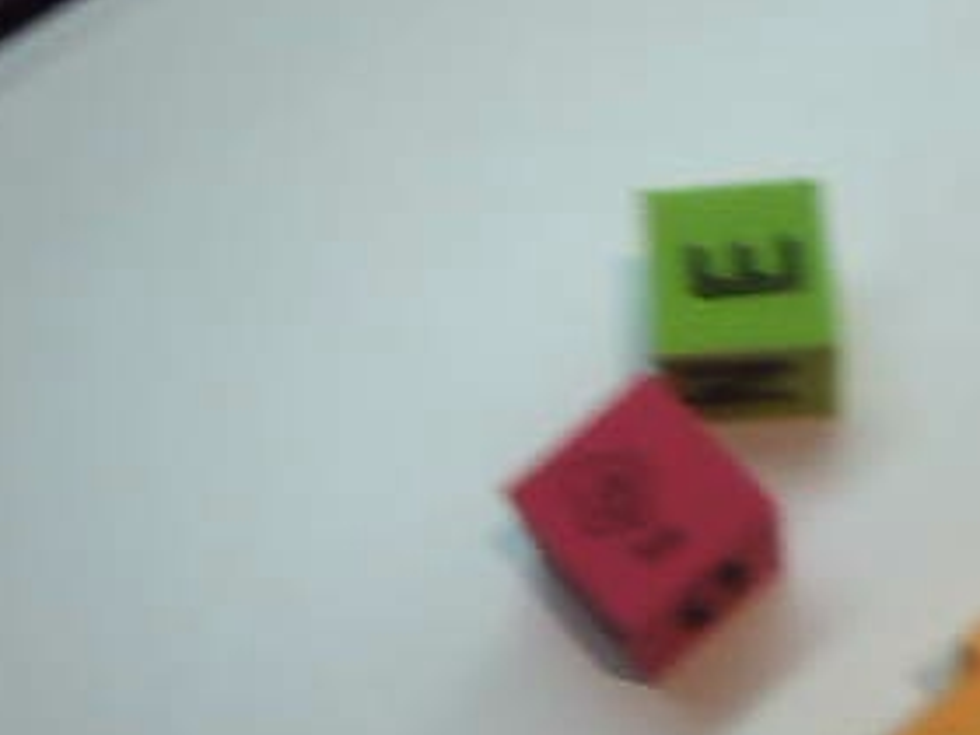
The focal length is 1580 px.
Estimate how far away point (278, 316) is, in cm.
49.4
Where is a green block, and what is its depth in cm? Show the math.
Position in the image: (736, 253)
Opposite edges: (735, 188), (752, 415)
Size in pixels = sqrt((752 - 735)^2 + (415 - 188)^2) = 228 px
True size ≈ 6.5 cm
Depth = focal length * true size / size in pixels = 1580 * 6.5 / 228 = 45.0 cm
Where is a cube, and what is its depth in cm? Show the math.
Position in the image: (642, 509)
Opposite edges: (575, 436), (727, 610)
Size in pixels = sqrt((727 - 575)^2 + (610 - 436)^2) = 231 px
True size ≈ 6.2 cm
Depth = focal length * true size / size in pixels = 1580 * 6.2 / 231 = 42.4 cm
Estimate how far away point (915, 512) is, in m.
0.444
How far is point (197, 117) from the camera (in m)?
0.531
